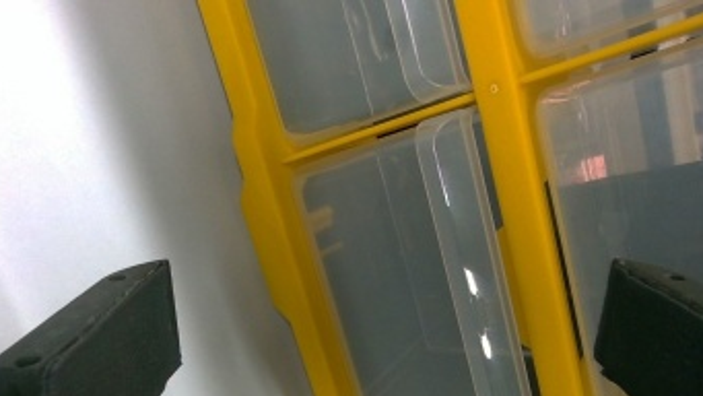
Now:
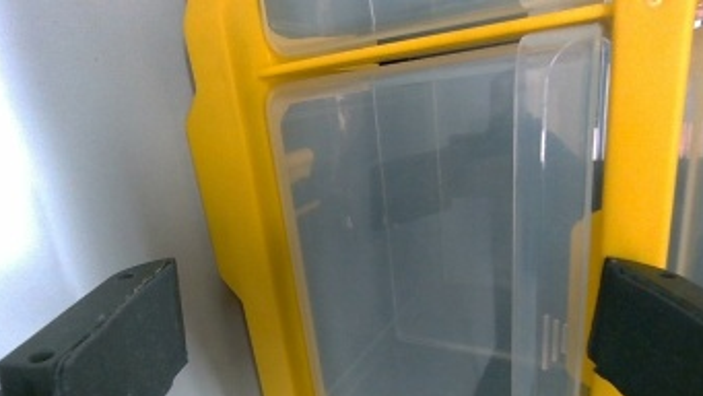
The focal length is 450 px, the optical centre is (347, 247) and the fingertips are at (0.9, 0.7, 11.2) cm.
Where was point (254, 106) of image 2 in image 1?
[282, 183]
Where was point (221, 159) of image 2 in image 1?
[263, 221]
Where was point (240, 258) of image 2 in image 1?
[284, 291]
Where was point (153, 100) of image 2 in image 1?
[217, 189]
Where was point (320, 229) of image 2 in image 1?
[345, 263]
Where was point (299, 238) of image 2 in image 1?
[326, 271]
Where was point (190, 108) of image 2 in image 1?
[241, 190]
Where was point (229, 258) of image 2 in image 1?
[278, 292]
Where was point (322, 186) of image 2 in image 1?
[343, 231]
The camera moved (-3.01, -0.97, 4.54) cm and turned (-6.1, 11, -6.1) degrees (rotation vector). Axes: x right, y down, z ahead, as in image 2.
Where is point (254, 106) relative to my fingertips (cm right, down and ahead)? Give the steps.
In image 1: (282, 183)
Lens distortion: small
Corrected for the turn = (282, 183) rotated by (6.1, -11, 6.1) degrees = (198, 117)
Disparity in x = 198 - 254 = -56 px
Pixels from centre = 198 - 347 = -149 px
Depth = (focal length * move right - pixels from centre * move ahead) / disparity = (450 * (-3.01) - (-149) * 4.54) / (-56) = (-1354.5 - (-676.46)) / (-56) = -678.04 / (-56) = 12.1 cm
Right of the camera = (x - centre x) * depth / focal length = (254 - 347) * 12.1 / 450 = -2.5 cm
Down from the camera = (y - centre y) * depth / focal length = (106 - 247) * 12.1 / 450 = -3.8 cm
From the fingertips = (right, down, depth) - fingertips = (-2.5, -3.8, 12.1) - (0.9, 0.7, 11.2) = (-3.4, -4.5, 0.9) cm
Between the fingers? no
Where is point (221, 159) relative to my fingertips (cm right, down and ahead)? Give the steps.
In image 1: (263, 221)
Lens distortion: small
Corrected for the turn = (263, 221) rotated by (6.1, -11, 6.1) degrees = (174, 155)
Disparity in x = 174 - 221 = -47 px
Pixels from centre = 174 - 347 = -173 px
Depth = (focal length * move right - pixels from centre * move ahead) / disparity = (450 * (-3.01) - (-173) * 4.54) / (-47) = (-1354.5 - (-785.42)) / (-47) = -569.08 / (-47) = 12.1 cm
Right of the camera = (x - centre x) * depth / focal length = (221 - 347) * 12.1 / 450 = -3.4 cm
Down from the camera = (y - centre y) * depth / focal length = (159 - 247) * 12.1 / 450 = -2.4 cm
From the fingertips = (right, down, depth) - fingertips = (-3.4, -2.4, 12.1) - (0.9, 0.7, 11.2) = (-4.3, -3.1, 0.9) cm
Between the fingers? no
